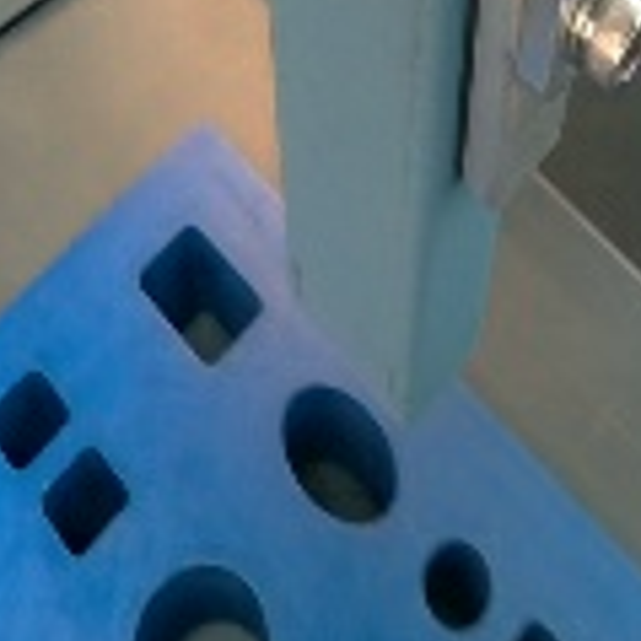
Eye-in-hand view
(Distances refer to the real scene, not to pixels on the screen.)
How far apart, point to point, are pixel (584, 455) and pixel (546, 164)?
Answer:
10.9 centimetres.
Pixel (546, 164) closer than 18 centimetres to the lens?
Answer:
No.
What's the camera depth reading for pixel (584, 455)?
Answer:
34.1 centimetres.
